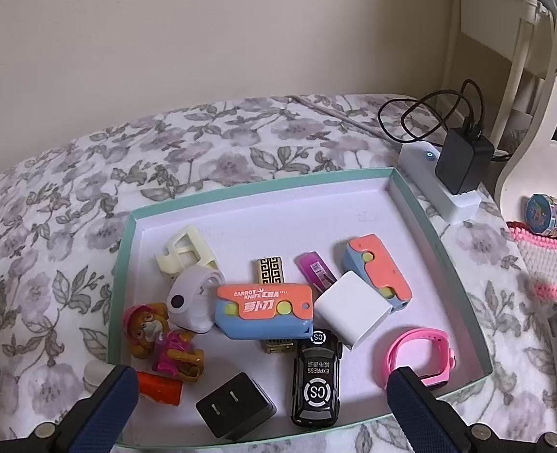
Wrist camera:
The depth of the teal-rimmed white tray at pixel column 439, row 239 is 245 millimeters.
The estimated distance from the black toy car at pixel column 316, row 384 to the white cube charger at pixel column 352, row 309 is 57 millimeters.
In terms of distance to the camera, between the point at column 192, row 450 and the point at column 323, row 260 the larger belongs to the point at column 323, row 260.
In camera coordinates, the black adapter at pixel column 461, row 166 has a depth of 260 millimeters.
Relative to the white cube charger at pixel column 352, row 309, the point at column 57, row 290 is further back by 73 millimeters.
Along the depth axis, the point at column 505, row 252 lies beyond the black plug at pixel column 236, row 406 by 123 millimeters.
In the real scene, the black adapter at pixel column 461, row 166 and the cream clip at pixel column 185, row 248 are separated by 281 millimeters, point to point.
